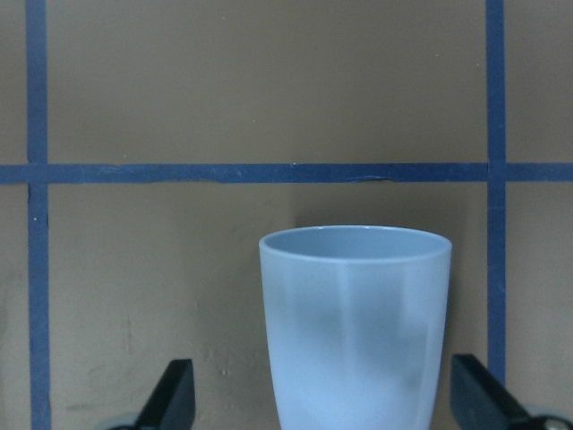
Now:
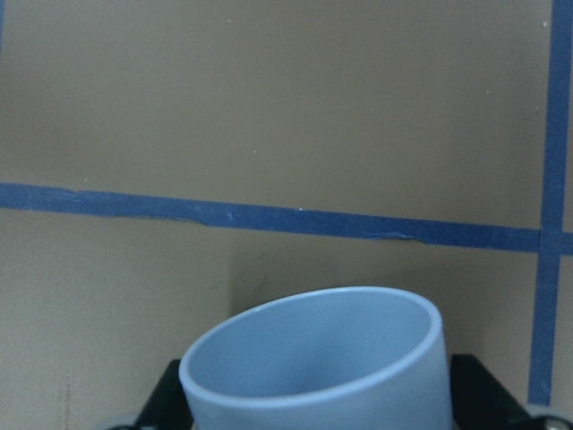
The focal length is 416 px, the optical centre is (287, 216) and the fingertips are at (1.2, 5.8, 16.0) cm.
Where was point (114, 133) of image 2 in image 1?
[142, 117]
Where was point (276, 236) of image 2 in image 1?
[277, 187]
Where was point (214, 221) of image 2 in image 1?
[227, 179]
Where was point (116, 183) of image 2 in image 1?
[149, 156]
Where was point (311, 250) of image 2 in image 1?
[305, 195]
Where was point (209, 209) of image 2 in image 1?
[223, 170]
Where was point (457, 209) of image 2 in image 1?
[419, 152]
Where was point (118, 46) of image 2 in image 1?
[137, 47]
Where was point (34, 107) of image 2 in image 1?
[78, 103]
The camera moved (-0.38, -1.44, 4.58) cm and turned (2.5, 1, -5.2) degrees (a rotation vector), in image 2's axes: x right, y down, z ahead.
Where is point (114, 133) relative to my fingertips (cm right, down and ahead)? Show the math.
Match in image 1: (142, 117)
Lens distortion: small
Corrected for the turn = (142, 117) rotated by (-2.5, -1, 5.2) degrees = (144, 122)
Disparity in x = 144 − 114 = 30 px
Pixels from centre = 144 − 287 = -143 px
Depth = (focal length × move right − pixels from centre × move ahead) ÷ disparity = (416 × (-0.38) − (-143) × 4.58) ÷ 30 = (-158.08 − (-654.94)) ÷ 30 = 496.86 ÷ 30 = 16.6 cm
Right of the camera = (x − centre x) × depth ÷ focal length = (114 − 287) × 16.6 ÷ 416 = -6.9 cm
Down from the camera = (y − centre y) × depth ÷ focal length = (133 − 216) × 16.6 ÷ 416 = -3.3 cm
Offset = (right, down, depth) − fingertips = (-6.9, -3.3, 16.6) − (1.2, 5.8, 16.0) = (-8.1, -9.1, 0.6) cm
Between the fingers? no
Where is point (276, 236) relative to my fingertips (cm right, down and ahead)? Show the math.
Match in image 1: (277, 187)
Lens distortion: small
Corrected for the turn = (277, 187) rotated by (-2.5, -1, 5.2) degrees = (272, 204)
Disparity in y = 204 − 236 = -32 px
Pixels from centre = 204 − 216 = -12 px
Depth = (focal length × move down − pixels from centre × move ahead) ÷ disparity = (416 × (-1.44) − (-12) × 4.58) ÷ (-32) = (-599.04 − (-54.96)) ÷ (-32) = -544.08 ÷ (-32) = 17.0 cm
Right of the camera = (x − centre x) × depth ÷ focal length = (276 − 287) × 17.0 ÷ 416 = -0.4 cm
Down from the camera = (y − centre y) × depth ÷ focal length = (236 − 216) × 17.0 ÷ 416 = 0.8 cm
Offset = (right, down, depth) − fingertips = (-0.4, 0.8, 17.0) − (1.2, 5.8, 16.0) = (-1.6, -5.0, 1.0) cm
Between the fingers? no
